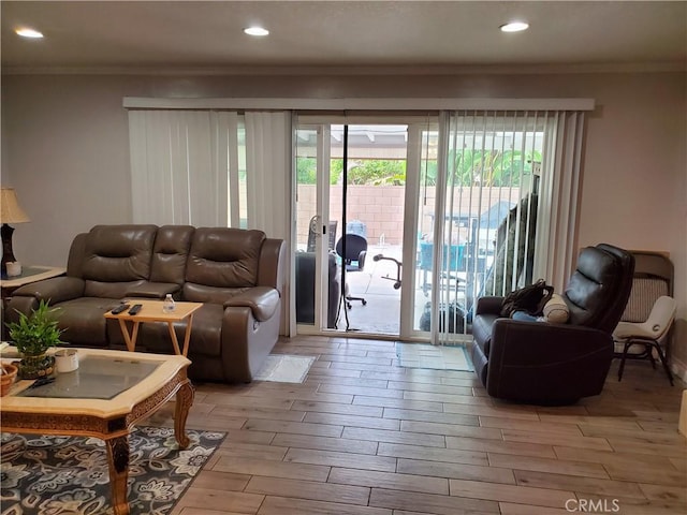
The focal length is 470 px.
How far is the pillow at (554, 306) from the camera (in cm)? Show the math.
Edge pixels: (556, 293), (556, 323)
Actual span ≈ 18.6 cm
Apparent span = 323 - 293 = 30 px
Distance from the camera = focal length * actual span / apparent span = 470 * 18.6 / 30 = 291.4 cm
